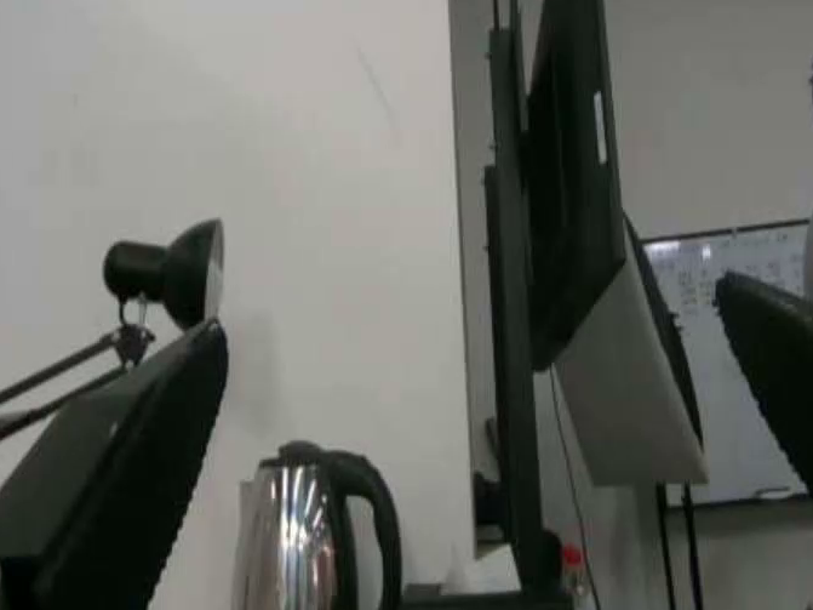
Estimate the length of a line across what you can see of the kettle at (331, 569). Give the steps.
True size ~ 20.3 cm
Opposite edges: (235, 565), (401, 572)
Size in the image = sqrt((401 - 235)**2 + (572 - 565)**2) = 166 px
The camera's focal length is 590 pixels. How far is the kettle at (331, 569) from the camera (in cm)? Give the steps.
Depth = focal length * true size / size in the image = 590 * 20.3 / 166 = 72.2 cm
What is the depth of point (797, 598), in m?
2.54
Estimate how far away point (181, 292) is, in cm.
77.2
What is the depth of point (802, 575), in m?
2.55
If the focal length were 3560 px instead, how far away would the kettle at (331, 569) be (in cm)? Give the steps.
Depth = focal length * true size / size in the image = 3560 * 20.3 / 166 = 435.3 cm
